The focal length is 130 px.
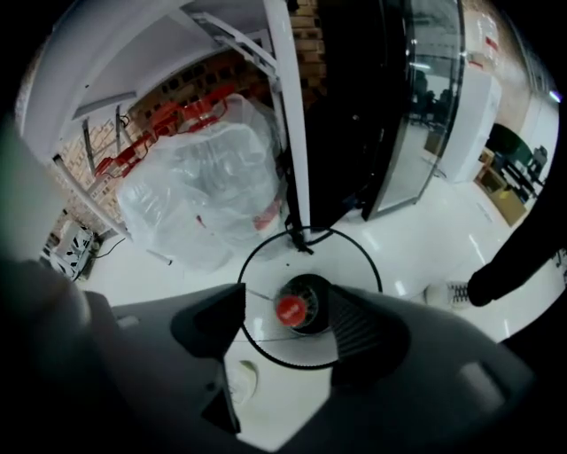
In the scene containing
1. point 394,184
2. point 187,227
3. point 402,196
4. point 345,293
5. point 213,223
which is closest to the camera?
point 345,293

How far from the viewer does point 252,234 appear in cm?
35.5

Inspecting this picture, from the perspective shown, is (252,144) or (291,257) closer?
(252,144)

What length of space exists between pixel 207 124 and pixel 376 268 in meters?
0.66

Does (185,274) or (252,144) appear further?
(185,274)

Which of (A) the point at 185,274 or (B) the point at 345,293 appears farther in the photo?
(A) the point at 185,274

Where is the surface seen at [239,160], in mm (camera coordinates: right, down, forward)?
(-83, -112, 223)

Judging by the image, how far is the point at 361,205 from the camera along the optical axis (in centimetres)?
52.2

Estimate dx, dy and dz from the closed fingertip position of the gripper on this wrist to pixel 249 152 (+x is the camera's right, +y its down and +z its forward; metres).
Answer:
(-0.058, -0.179, 0.114)

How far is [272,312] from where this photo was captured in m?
0.41

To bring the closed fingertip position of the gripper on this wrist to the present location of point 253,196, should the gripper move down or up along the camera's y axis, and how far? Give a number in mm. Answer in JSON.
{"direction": "up", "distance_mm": 109}

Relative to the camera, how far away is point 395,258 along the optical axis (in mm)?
433

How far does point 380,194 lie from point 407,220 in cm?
27.7

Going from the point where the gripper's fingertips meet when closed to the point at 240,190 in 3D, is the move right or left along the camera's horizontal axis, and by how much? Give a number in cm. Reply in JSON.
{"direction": "left", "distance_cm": 8.3}

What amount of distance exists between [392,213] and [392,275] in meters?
0.30

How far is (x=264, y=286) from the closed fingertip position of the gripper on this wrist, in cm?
41.3

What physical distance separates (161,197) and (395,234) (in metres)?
0.82

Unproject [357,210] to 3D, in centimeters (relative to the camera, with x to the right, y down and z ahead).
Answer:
(32.8, -5.5, 56.4)

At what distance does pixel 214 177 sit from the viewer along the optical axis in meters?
0.22

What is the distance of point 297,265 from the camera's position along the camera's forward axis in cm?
49.3

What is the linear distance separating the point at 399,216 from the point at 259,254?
664 mm

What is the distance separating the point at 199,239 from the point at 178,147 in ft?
1.02

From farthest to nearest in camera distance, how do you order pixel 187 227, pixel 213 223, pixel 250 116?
pixel 187 227
pixel 213 223
pixel 250 116

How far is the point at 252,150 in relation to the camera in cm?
22.0

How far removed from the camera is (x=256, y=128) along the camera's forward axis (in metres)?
0.21

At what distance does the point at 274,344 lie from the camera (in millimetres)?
353

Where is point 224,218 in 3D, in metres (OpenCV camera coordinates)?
(-0.136, -0.009, 0.282)
